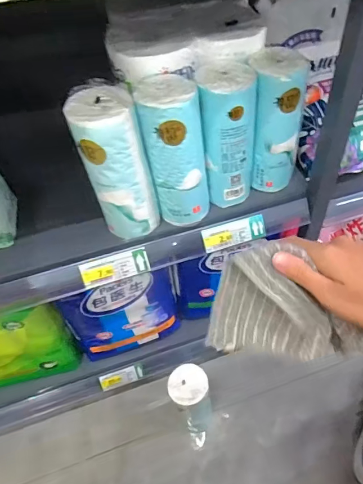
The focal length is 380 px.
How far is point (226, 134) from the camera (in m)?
0.517
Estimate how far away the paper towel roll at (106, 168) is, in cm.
50.8
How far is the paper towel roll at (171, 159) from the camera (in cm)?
53.1
